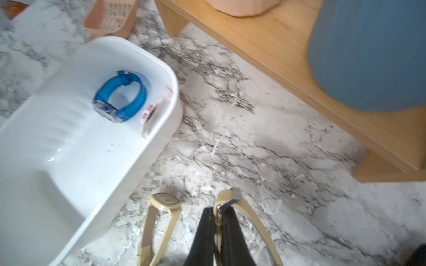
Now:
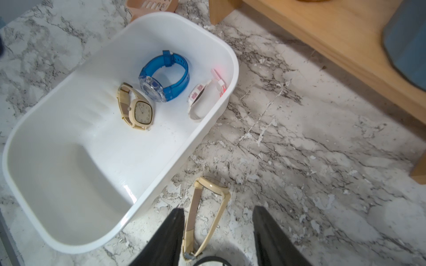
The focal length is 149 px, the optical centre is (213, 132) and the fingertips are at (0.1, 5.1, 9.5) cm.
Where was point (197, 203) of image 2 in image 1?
[152, 220]
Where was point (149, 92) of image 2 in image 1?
[104, 115]
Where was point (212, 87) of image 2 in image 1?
[163, 105]
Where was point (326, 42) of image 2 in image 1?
[255, 58]
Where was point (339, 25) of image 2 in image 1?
[269, 40]
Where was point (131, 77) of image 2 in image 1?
[88, 100]
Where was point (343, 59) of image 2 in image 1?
[272, 73]
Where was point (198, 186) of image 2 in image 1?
[151, 203]
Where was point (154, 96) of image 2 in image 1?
[109, 118]
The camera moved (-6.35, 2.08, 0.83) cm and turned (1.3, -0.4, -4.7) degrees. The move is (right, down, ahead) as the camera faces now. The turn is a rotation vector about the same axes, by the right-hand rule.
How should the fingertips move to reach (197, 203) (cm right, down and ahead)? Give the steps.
In image 1: (152, 220)
Lens distortion: small
Without the rotation = (152, 220) rotated by (-1.3, 0.4, 4.7) degrees = (145, 219)
Disparity in x = 145 - 197 = -52 px
Pixels from centre = 145 - 213 = -68 px
Depth = (focal length · move right - pixels from centre · move ahead) / disparity = (149 · (-6.35) - (-68) · 0.83) / (-52) = (-946.15 - (-56.44)) / (-52) = -889.71 / (-52) = 17.1 cm
Right of the camera ≈ -1.9 cm
Down from the camera ≈ 7.6 cm
Offset = (right, down, depth) - fingertips = (-1.9, 7.6, 17.1) - (0.1, 5.1, 9.5) = (-2.0, 2.5, 7.6) cm
Would the fingertips close on that exact spot? no
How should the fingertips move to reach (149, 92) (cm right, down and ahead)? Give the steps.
In image 1: (104, 115)
Lens distortion: small
Without the rotation = (104, 115) rotated by (-1.3, 0.4, 4.7) degrees = (108, 110)
Disparity in x = 108 - 149 = -41 px
Pixels from centre = 108 - 213 = -105 px
Depth = (focal length · move right - pixels from centre · move ahead) / disparity = (149 · (-6.35) - (-105) · 0.83) / (-41) = (-946.15 - (-87.15)) / (-41) = -859 / (-41) = 21.0 cm
Right of the camera ≈ -9.0 cm
Down from the camera ≈ -5.2 cm
Offset = (right, down, depth) - fingertips = (-9.0, -5.2, 21.0) - (0.1, 5.1, 9.5) = (-9.1, -10.3, 11.5) cm
Would the fingertips close on that exact spot? no
